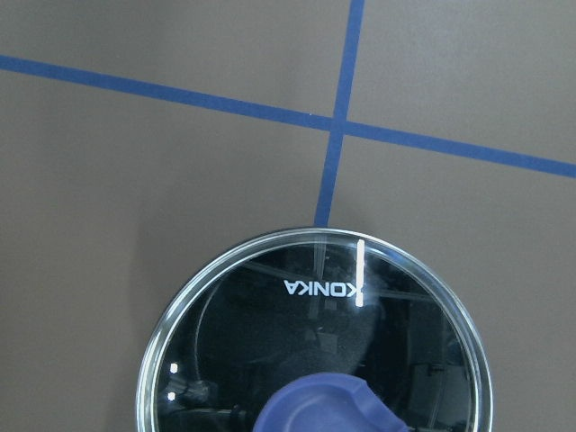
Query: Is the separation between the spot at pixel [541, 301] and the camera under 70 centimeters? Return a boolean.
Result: true
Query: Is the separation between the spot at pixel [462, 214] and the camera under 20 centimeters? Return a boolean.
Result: false
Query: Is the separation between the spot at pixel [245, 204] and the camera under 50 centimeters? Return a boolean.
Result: true
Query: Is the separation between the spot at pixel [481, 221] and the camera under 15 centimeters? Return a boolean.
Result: false
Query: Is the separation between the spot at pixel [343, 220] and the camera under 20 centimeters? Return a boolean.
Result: false
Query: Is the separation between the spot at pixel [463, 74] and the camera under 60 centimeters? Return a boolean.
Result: true
